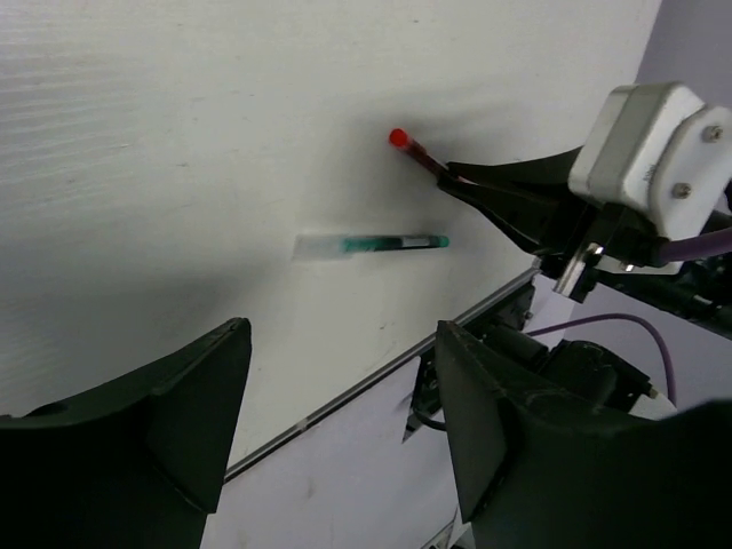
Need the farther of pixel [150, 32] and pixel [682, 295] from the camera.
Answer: Of the two, pixel [150, 32] and pixel [682, 295], the farther is pixel [682, 295].
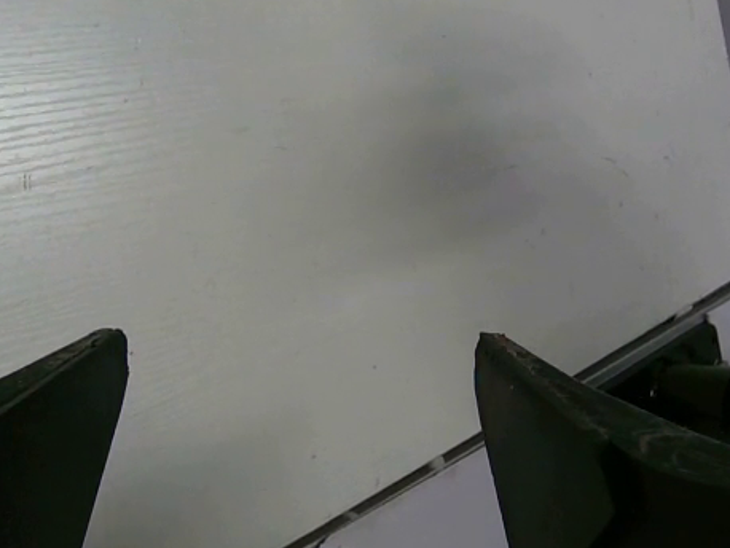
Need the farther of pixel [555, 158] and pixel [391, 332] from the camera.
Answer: Of the two, pixel [555, 158] and pixel [391, 332], the farther is pixel [555, 158].
